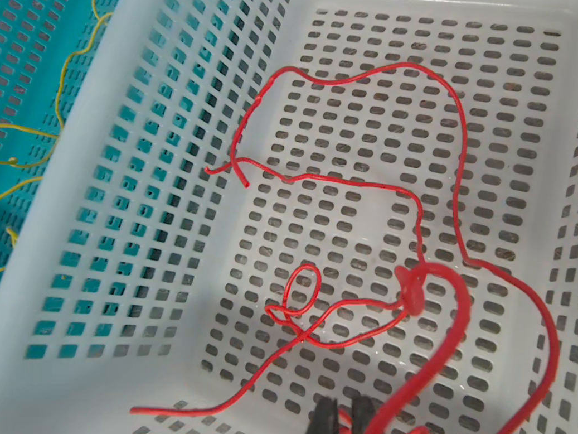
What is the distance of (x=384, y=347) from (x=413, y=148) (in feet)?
0.378

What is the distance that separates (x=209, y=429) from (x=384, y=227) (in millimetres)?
145

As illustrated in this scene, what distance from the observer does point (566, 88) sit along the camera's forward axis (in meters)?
0.194

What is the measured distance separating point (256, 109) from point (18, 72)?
0.848ft

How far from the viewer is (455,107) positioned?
0.222m

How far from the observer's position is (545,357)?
0.159 metres

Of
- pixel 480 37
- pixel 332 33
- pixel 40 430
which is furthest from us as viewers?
pixel 332 33

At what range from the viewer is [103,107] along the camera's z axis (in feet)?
0.649

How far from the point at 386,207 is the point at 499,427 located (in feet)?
0.406

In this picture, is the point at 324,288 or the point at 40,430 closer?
the point at 40,430

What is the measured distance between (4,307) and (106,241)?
7.8cm

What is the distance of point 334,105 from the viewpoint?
10.17 inches

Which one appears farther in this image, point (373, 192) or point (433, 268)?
point (373, 192)

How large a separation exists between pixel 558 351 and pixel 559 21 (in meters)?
0.181

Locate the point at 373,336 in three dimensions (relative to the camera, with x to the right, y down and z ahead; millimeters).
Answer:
(50, 64, 213)

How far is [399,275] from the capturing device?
212 mm

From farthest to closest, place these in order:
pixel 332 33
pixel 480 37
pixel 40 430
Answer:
pixel 332 33 → pixel 480 37 → pixel 40 430

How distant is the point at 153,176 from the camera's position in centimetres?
22.8

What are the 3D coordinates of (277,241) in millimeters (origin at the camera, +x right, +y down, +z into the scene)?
(-6, 14, 251)

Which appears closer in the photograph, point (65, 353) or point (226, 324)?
point (65, 353)

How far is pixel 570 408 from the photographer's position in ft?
0.443

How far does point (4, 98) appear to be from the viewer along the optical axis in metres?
0.380

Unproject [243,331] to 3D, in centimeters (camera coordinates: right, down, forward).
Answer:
(-2.7, 6.8, 25.1)
